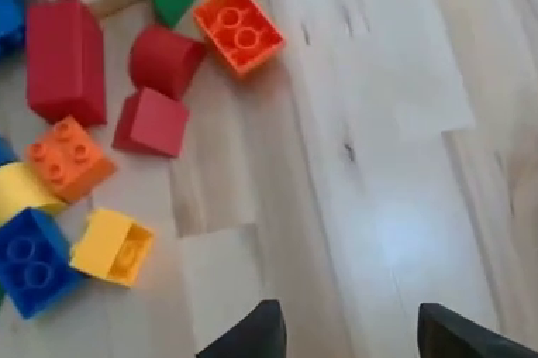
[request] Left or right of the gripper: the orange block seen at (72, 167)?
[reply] left
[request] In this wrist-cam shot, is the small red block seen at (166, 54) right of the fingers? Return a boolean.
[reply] False
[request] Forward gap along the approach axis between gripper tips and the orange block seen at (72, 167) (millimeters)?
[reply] 141
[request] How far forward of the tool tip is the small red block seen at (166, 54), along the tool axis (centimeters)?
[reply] 17.3
